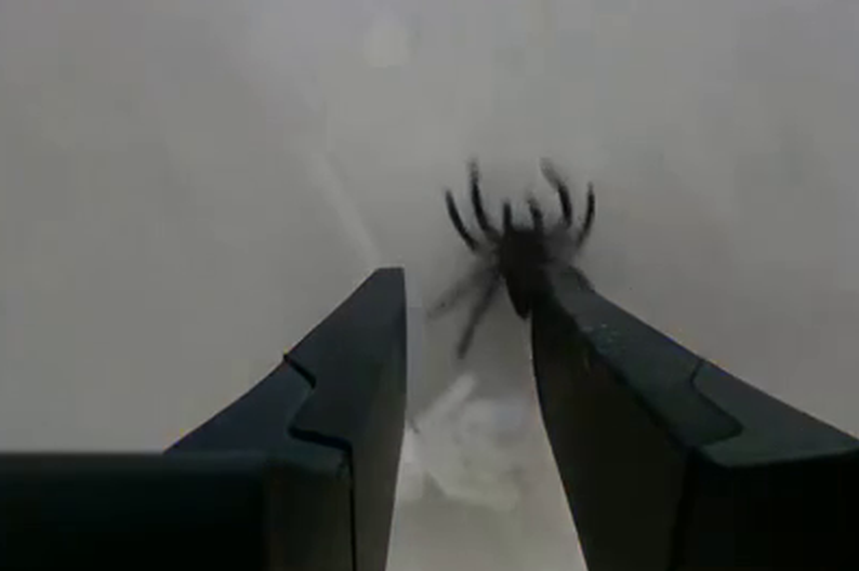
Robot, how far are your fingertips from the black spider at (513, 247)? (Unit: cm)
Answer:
1.6
